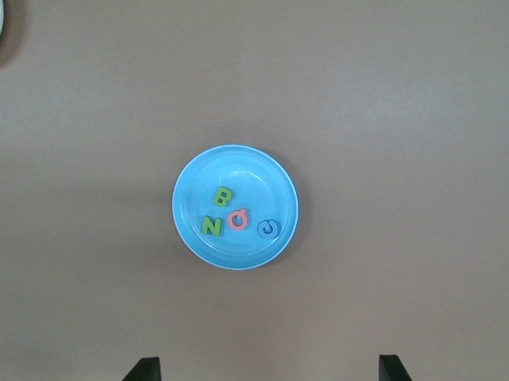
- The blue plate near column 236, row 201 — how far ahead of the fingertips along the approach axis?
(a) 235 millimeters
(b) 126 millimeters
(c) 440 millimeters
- c
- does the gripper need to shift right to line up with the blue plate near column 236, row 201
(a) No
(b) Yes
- a
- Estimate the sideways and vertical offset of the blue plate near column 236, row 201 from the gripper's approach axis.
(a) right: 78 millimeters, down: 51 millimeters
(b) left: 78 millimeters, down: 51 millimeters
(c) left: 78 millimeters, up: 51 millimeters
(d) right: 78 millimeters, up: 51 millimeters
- c
